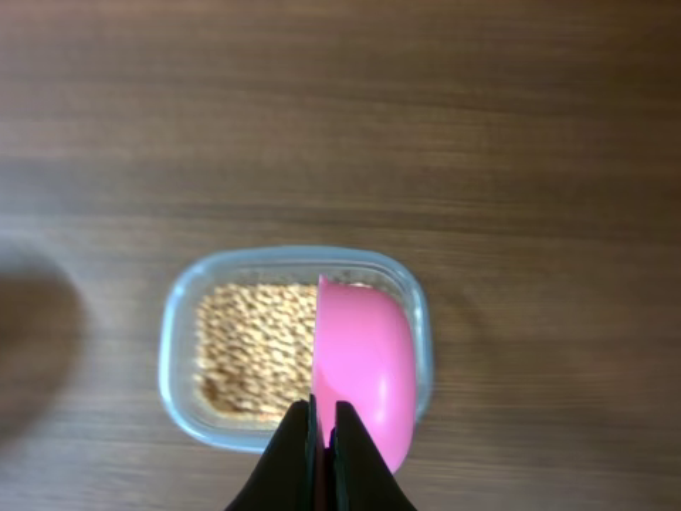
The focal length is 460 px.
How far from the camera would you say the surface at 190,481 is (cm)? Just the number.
31.3
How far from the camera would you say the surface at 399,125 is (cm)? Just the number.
40.9
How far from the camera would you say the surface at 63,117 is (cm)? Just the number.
39.8
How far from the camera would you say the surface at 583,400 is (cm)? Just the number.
34.1
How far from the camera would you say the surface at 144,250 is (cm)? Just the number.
36.3
